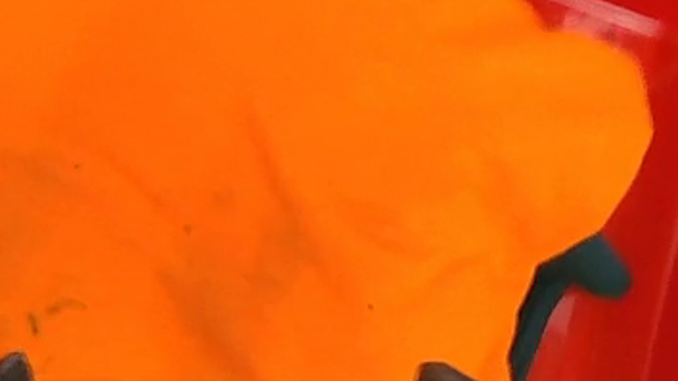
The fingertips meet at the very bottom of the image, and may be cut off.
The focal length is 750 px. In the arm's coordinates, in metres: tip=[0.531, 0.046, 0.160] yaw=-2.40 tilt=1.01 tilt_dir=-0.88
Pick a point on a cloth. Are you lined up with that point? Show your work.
Cloth: pixel (152, 119)
Where the gripper would land if it went straight down: (210, 375)
Error right in the image ≈ -0.018 m
Error up in the image ≈ 0.068 m
Image right, in the arm's axes = (cos(yaw), sin(yaw)) = (cos(-2.40), sin(-2.40)) = (-0.737, -0.675)
Image up, in the arm's axes = (-sin(yaw), cos(yaw)) = (0.675, -0.737)
Move = error right × image right + error up × image up = -0.018 × (-0.737, -0.675) + 0.068 × (0.675, -0.737) = (0.059, -0.038) m
Goal = tip + move = (0.531, 0.046) + (0.059, -0.038) = (0.590, 0.008) m
Distance to move = √(0.059² + (-0.038)²) = 0.070 m
Lined up (within 0.02 m)? 0.070 ≥ 0.02, so no
